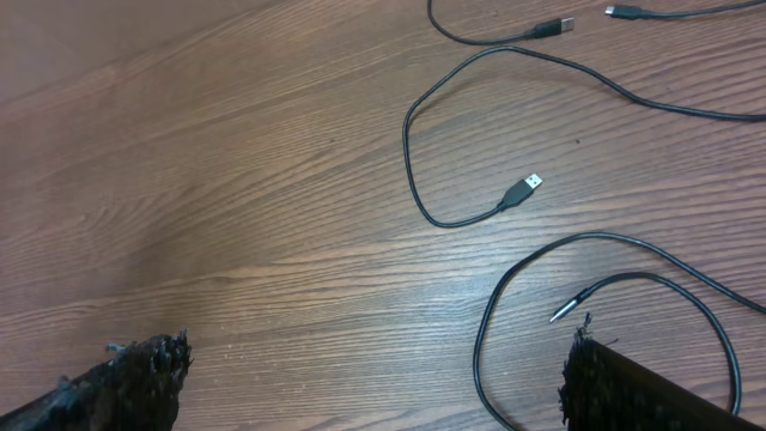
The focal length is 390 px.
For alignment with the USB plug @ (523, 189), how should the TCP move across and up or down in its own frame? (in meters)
It's 0.136 meters to the right and 0.062 meters down in the gripper's frame.
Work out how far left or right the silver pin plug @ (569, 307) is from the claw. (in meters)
It comes to 0.162 meters to the right.
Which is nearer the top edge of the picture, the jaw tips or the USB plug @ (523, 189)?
The USB plug @ (523, 189) is nearer the top of the picture than the jaw tips.
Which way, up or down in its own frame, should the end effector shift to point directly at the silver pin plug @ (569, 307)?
Go down.
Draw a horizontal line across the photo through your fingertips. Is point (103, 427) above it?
No.
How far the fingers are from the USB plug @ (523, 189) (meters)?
I estimate 0.313 meters.
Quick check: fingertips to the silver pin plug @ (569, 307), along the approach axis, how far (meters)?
0.200 meters.
